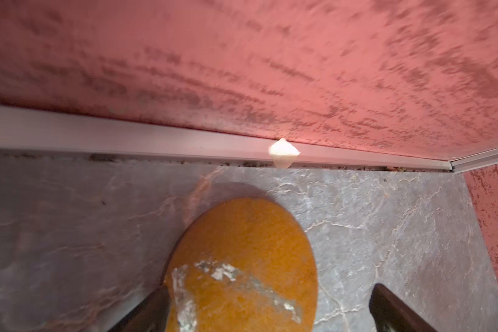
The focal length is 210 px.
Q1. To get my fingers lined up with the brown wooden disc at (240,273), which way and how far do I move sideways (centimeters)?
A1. 1.7 cm to the left

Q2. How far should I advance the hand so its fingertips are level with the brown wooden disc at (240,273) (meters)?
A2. 0.030 m

